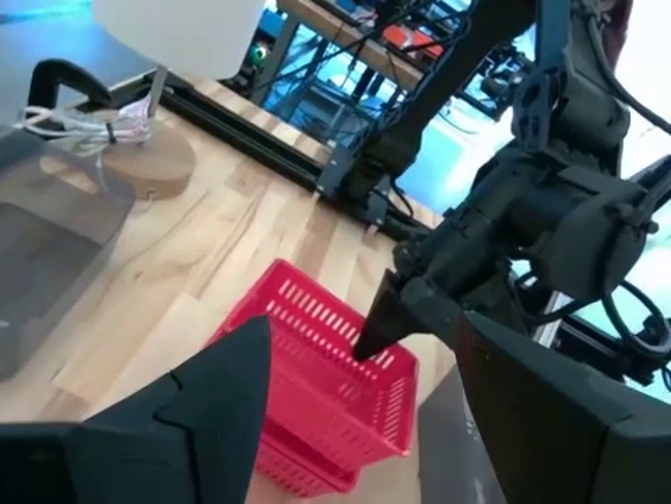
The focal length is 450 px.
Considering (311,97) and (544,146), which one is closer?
(544,146)

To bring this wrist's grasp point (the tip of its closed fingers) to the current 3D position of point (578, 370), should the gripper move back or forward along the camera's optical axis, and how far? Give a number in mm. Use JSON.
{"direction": "back", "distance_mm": 33}

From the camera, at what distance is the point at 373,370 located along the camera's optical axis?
410 millimetres

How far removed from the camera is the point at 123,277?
440 millimetres

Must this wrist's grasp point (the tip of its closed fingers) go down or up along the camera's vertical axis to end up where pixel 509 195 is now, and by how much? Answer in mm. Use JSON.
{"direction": "up", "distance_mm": 60}

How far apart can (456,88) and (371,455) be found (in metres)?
0.477

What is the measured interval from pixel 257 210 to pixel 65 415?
14.60 inches

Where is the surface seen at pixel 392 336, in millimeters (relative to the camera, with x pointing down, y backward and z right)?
(70, -378, 47)

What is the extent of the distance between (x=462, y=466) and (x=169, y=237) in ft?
1.266

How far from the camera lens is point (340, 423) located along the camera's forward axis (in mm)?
318

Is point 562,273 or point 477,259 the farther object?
point 477,259

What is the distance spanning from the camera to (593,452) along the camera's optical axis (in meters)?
0.062

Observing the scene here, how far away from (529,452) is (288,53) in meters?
2.806

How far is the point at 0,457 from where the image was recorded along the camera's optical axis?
0.035m

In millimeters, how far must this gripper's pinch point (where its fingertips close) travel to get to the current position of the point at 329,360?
315

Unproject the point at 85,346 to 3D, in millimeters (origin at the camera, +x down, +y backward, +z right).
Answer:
(79, -370, -210)

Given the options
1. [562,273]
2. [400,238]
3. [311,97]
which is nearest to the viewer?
[562,273]

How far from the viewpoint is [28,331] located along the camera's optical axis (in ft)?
1.001

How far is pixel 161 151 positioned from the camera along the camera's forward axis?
56.9 cm

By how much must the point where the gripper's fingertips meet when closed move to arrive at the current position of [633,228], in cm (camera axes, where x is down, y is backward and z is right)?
(-3.4, -16.1, 16.9)

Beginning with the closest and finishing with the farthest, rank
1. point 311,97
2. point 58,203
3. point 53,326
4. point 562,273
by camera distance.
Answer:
point 562,273 < point 53,326 < point 58,203 < point 311,97

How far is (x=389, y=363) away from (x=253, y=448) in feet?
1.075

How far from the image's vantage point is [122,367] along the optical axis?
374 mm

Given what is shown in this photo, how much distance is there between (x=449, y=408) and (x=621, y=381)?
1.829 feet

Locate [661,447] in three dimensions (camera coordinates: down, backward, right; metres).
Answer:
(0.022, -0.051, 0.036)

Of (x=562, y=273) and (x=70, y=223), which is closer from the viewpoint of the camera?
(x=562, y=273)

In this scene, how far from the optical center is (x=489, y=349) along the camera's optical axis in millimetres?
89
